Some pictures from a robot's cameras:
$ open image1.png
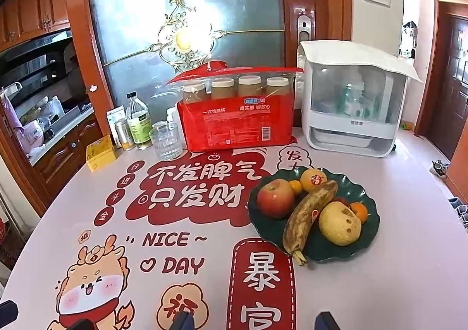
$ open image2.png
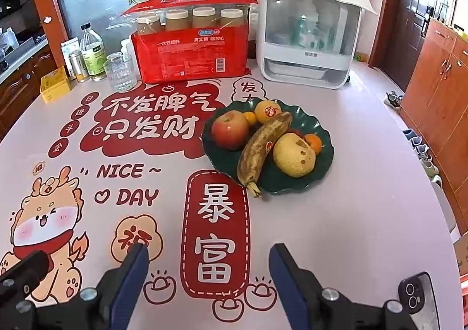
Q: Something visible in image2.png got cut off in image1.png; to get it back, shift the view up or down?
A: down
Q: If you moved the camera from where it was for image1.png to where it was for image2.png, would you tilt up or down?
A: down
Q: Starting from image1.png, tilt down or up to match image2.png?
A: down
